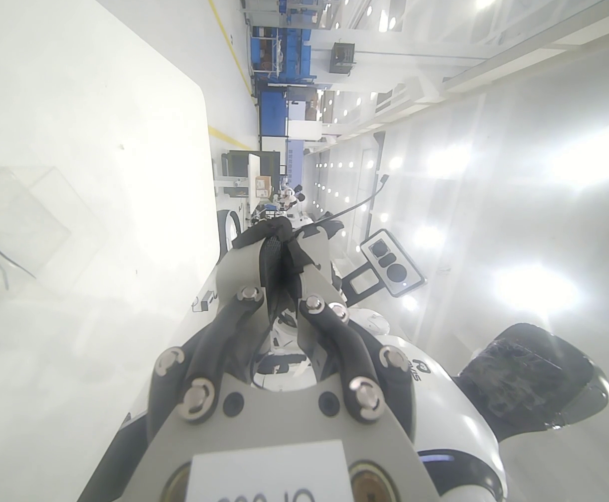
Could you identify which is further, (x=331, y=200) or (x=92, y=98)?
(x=331, y=200)

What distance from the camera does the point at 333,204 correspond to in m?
6.988

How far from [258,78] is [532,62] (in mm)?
4823

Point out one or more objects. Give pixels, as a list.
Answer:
- zip tie (344, 209)
- clear plastic tray (35, 202)

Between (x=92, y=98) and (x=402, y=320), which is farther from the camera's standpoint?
(x=402, y=320)

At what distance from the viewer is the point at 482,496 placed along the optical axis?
1.226 ft

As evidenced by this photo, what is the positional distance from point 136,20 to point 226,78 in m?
2.151

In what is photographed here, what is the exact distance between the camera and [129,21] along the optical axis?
46.94 inches

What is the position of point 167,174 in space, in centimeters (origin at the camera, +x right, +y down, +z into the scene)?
(-31.0, -17.2, 47.0)

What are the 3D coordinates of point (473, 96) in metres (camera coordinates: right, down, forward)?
(3.112, -2.884, 4.344)

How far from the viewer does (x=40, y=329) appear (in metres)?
0.218

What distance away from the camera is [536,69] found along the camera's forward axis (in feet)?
11.788

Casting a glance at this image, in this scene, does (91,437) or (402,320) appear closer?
(91,437)

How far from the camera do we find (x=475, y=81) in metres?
4.221

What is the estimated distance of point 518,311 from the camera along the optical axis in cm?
371.7

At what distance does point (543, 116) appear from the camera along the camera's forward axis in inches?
137.58

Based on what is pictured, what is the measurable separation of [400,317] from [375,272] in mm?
6042

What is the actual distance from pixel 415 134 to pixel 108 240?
643.7 cm
